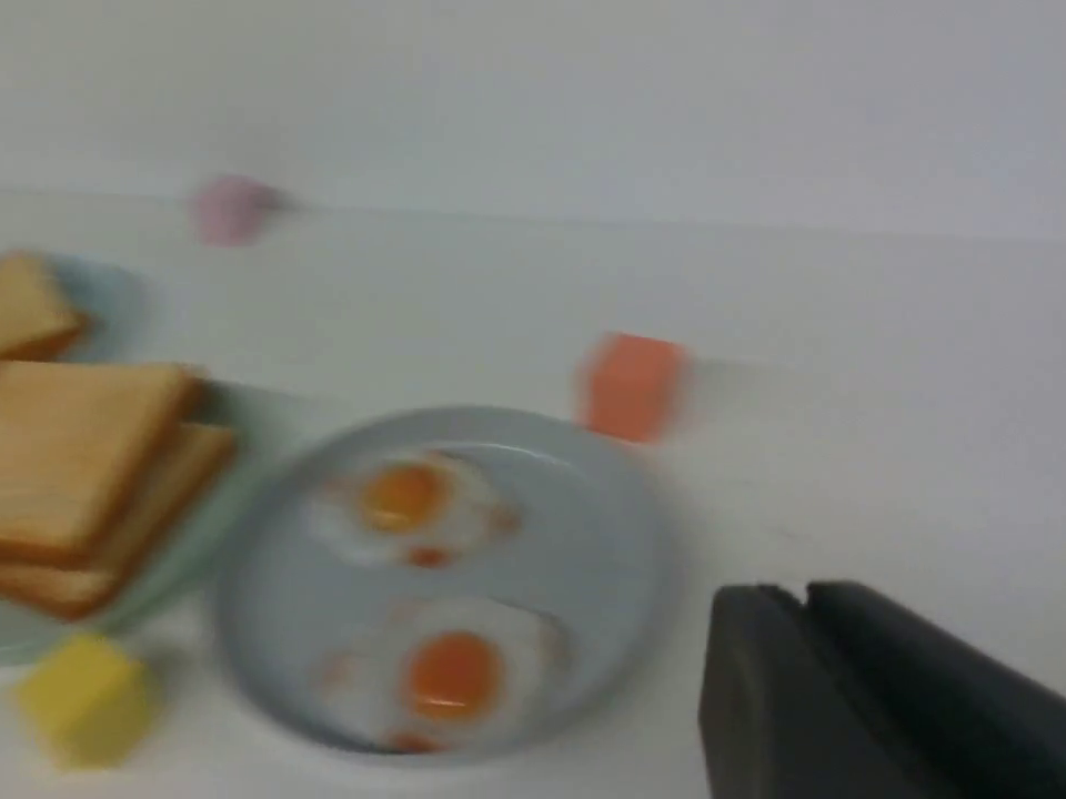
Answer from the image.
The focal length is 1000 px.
Query: In a horizontally flipped copy of this image, which side of the toast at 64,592 would the egg at 435,686 be on, left or right?
Result: left
Query: Suppose the toast and the egg at 435,686 switched positions. On which side of the egg at 435,686 would the toast then be, left or right?
Result: right
